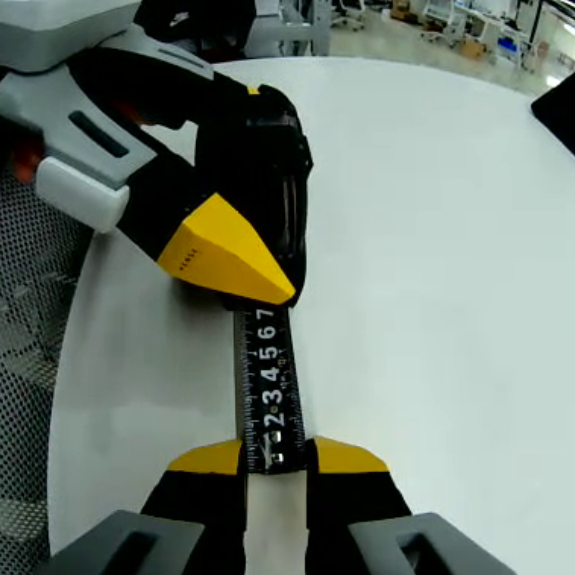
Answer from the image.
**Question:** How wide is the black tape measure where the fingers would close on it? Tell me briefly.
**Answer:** The black tape measure is approximately 2.2 centimeters in width.

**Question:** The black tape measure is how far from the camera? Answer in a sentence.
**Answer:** The image puts the black tape measure at a depth of 11.1 centimeters.

